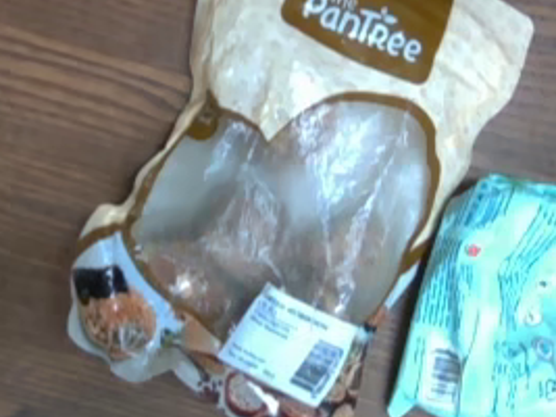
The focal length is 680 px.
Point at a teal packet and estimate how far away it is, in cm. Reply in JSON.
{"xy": [529, 234], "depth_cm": 28.5}
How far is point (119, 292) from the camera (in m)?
0.273
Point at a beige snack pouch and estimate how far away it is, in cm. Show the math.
Location: (242, 270)
Endpoints: (178, 124), (425, 239)
Size in pixels = sqrt((425 - 178)**2 + (239 - 124)**2) = 272 px
Physical size ~ 11.8 cm
Depth = focal length * physical size / size in pixels = 680 * 11.8 / 272 = 29.5 cm
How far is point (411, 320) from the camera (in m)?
0.298
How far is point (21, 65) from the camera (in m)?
0.302
